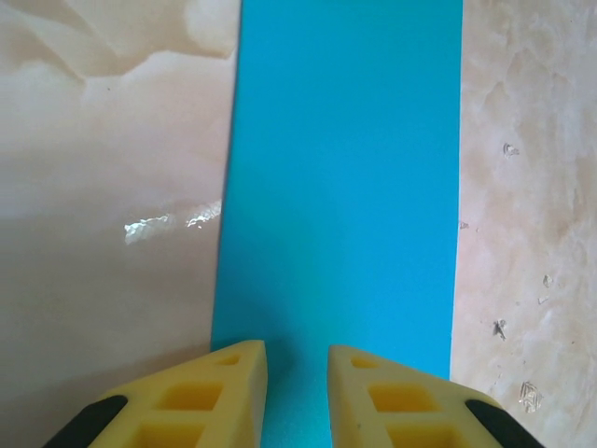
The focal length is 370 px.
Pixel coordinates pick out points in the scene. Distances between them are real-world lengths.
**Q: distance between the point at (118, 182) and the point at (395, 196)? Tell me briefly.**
Best guess: 8.7 cm.

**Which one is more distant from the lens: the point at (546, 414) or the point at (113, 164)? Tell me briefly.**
Farther: the point at (546, 414)

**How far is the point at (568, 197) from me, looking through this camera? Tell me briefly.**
The point at (568, 197) sits about 20.1 cm away.

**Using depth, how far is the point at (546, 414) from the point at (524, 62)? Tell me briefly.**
They're about 17.6 cm apart.

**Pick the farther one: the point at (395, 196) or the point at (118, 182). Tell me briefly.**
The more distant is the point at (395, 196).

